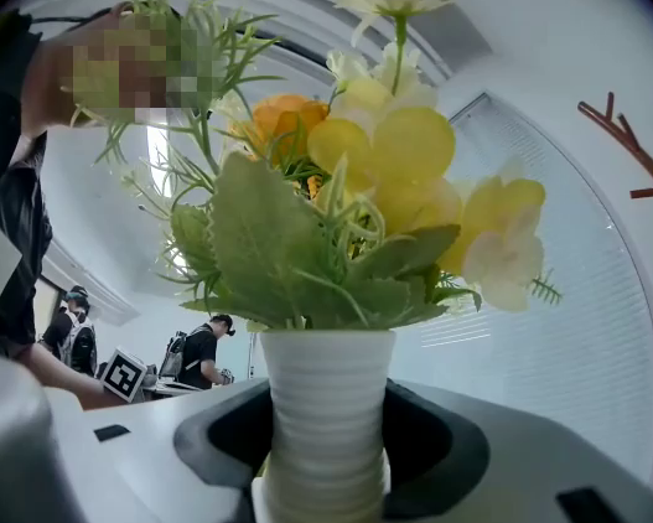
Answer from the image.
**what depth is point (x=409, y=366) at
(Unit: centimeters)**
65.3 cm.

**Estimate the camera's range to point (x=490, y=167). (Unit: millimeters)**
532 mm.

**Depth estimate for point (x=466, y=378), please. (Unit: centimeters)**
44.8 cm.

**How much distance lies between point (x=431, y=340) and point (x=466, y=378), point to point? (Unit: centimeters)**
18.8 cm.

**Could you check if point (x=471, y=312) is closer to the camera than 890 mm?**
Yes.

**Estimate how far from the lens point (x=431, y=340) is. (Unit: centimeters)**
60.7 cm.

